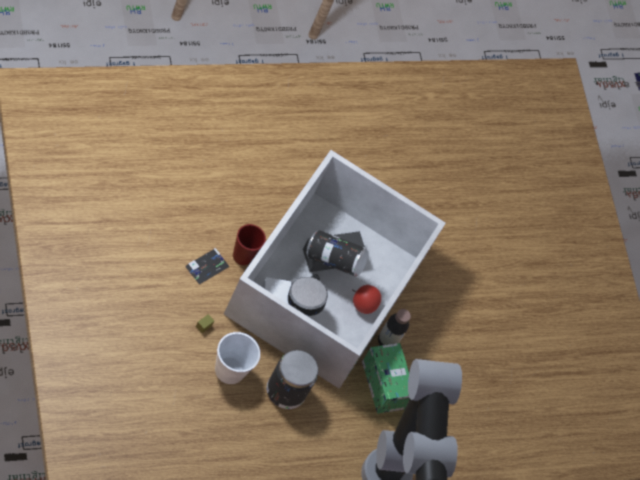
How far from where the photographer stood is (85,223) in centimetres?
481.6

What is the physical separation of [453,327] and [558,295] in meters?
0.278

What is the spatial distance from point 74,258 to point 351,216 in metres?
0.648

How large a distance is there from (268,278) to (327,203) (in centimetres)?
28.7

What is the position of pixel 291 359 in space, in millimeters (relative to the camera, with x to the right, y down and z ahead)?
(-60, 252, 4644)

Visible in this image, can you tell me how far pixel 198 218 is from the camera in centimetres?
489.2

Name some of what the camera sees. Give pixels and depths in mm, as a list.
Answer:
- card [207,266]: 4839 mm
- bottle [394,328]: 4772 mm

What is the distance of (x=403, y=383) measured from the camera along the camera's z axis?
4.735 metres

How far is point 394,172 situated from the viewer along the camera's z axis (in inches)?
199.89

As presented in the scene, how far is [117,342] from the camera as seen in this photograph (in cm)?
469.9

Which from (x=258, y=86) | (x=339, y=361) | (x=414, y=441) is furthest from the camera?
(x=258, y=86)

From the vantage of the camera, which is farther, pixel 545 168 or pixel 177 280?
pixel 545 168

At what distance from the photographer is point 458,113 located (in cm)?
520.0

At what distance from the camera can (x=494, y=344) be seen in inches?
193.93

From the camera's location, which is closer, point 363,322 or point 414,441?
point 414,441

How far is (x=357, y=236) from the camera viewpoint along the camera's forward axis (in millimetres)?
4903

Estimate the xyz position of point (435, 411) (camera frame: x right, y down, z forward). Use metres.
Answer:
(0.229, 0.340, 4.366)

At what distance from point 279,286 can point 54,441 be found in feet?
1.990
